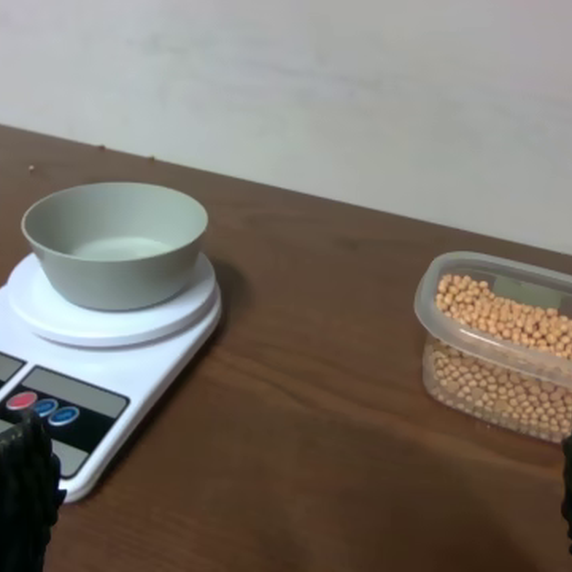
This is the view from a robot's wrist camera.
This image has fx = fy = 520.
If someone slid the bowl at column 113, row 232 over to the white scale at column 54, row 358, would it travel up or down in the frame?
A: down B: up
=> A: down
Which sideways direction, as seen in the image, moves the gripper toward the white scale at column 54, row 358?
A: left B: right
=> A: left
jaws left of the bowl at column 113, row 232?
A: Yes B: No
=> B: No
